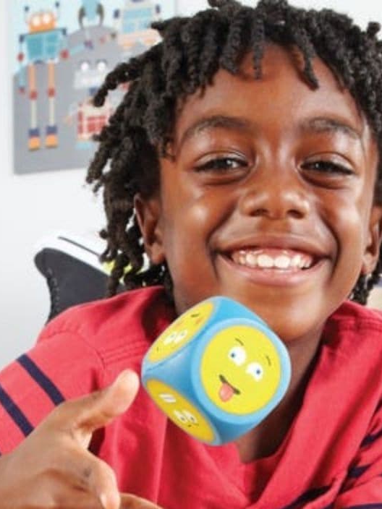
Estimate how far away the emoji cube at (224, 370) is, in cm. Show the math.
Edges: (168, 419), (265, 323)
True size ≈ 7.7 cm
Apparent size = √((265 − 168)² + (419 − 323)²) = 136 px
Focal length ≈ 1090 px
Depth = focal length × true size ÷ apparent size = 1090 × 7.7 ÷ 136 = 61.7 cm
